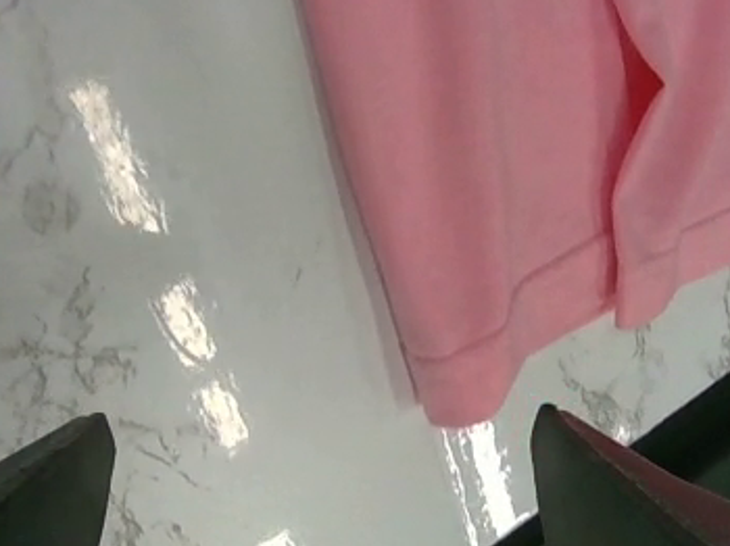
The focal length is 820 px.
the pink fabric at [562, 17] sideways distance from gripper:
2.9in right
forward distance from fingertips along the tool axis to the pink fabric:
5.9in
